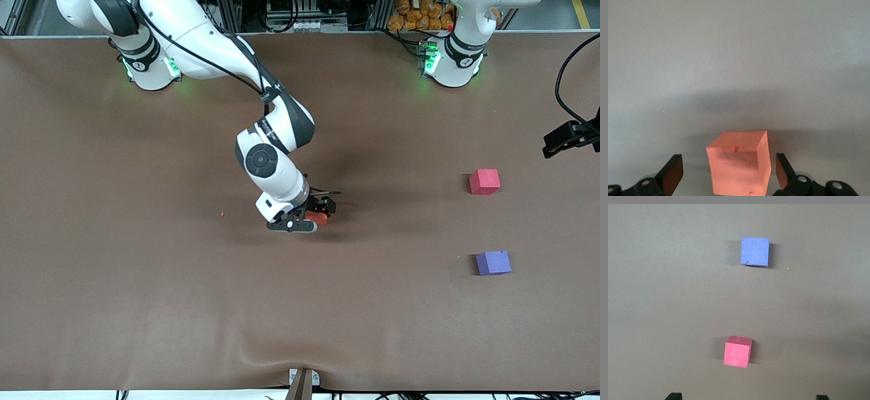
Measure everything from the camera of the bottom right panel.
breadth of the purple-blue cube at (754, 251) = 6.4 centimetres
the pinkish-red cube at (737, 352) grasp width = 6.3 centimetres
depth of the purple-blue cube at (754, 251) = 50.6 centimetres
